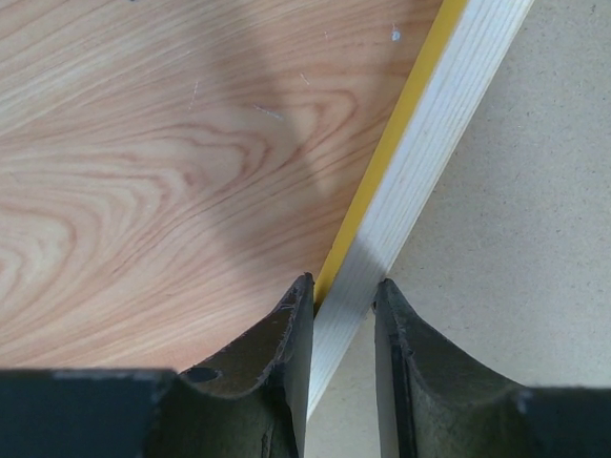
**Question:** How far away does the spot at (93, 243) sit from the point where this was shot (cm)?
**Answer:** 15.8 cm

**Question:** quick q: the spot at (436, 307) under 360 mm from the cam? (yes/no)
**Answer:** Yes

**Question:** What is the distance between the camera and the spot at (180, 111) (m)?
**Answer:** 0.135 m

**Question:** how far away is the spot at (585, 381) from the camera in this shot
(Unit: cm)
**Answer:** 17.5 cm

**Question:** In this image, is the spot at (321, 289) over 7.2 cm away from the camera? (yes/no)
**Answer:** Yes

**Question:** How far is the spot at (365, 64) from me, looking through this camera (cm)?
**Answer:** 12.6 cm

